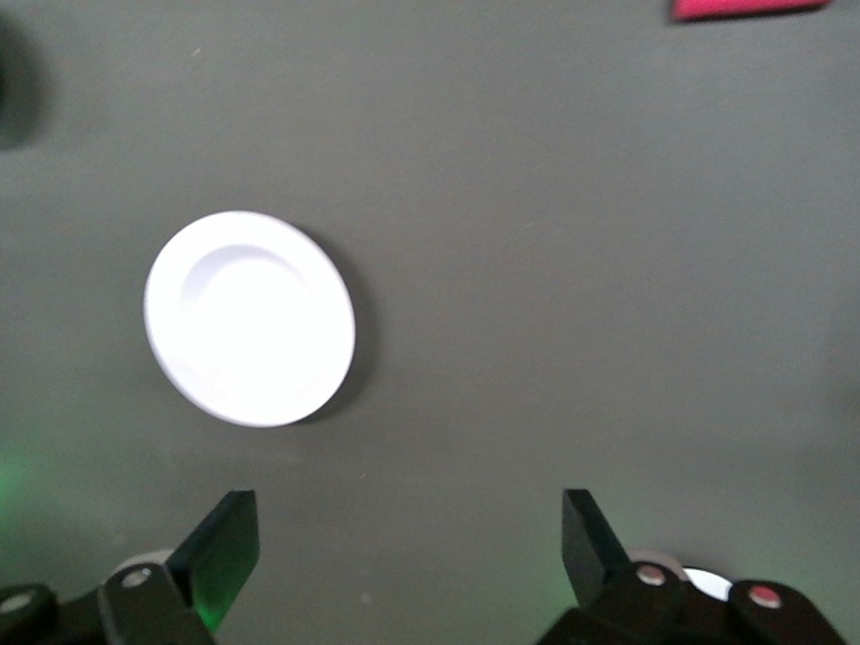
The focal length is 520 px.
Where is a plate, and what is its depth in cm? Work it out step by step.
Pixel: (249, 319)
Edge pixels: (170, 240), (328, 398)
Apparent size = √((328 − 170)² + (398 − 240)²) = 223 px
Real size ≈ 21.7 cm
Depth = focal length × real size / apparent size = 520 × 21.7 / 223 = 50.6 cm
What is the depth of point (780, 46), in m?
0.42
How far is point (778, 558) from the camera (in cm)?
53.5
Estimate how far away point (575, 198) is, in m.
0.47
